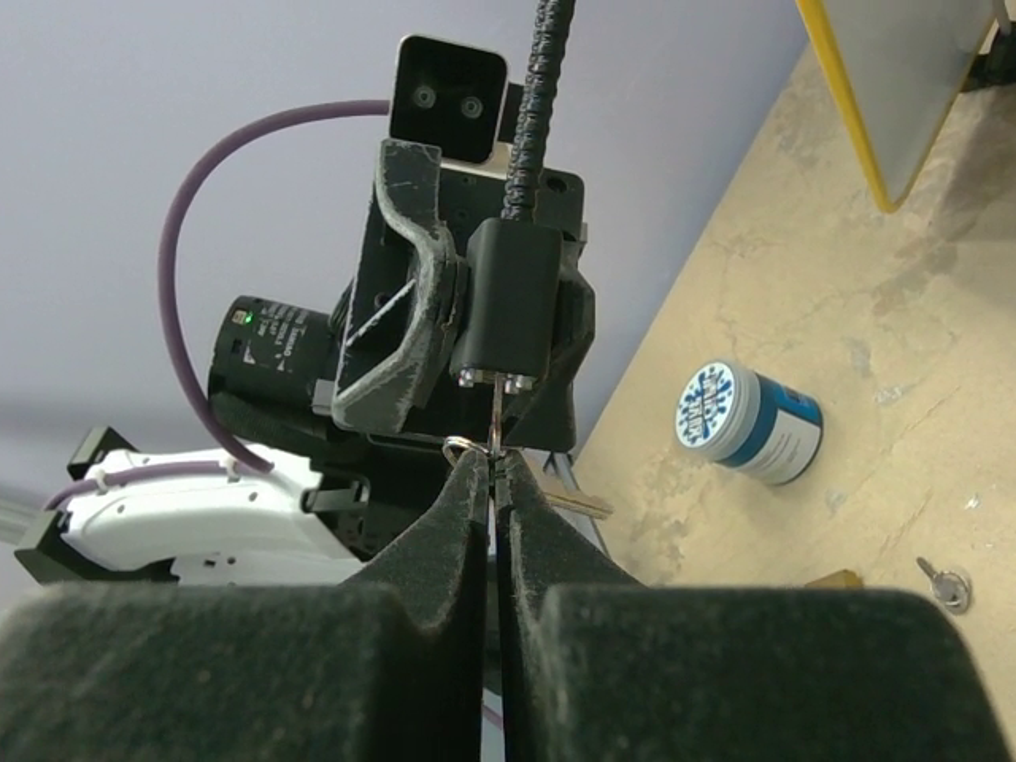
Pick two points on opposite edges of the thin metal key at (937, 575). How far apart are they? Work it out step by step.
Physical size ≈ 3.2 cm
Edge pixels: (919, 557), (969, 607)
Size in pixels = √((969 − 919)² + (607 − 557)²) = 71 px
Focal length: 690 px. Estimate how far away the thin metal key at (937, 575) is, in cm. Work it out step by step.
Depth = focal length × physical size ÷ size in pixels = 690 × 3.2 ÷ 71 = 31.1 cm
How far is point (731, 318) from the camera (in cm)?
57.9
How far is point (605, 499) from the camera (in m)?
0.66
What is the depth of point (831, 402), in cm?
43.8
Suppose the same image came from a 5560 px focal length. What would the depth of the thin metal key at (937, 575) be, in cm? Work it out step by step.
Depth = focal length × physical size ÷ size in pixels = 5560 × 3.2 ÷ 71 = 250.6 cm
